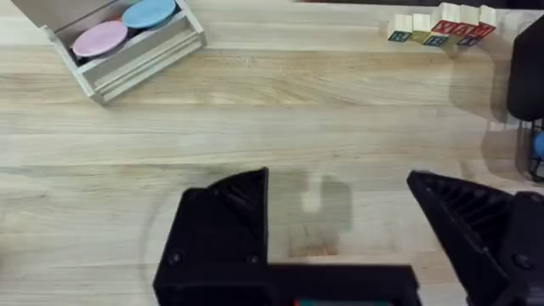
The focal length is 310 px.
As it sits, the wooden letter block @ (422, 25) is 3cm tall.
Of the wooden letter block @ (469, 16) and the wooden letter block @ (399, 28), the wooden letter block @ (399, 28) is less tall.
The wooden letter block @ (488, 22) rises 6cm from the tabletop.
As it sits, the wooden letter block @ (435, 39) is 3cm tall.
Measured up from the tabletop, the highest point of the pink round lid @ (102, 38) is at 5cm.
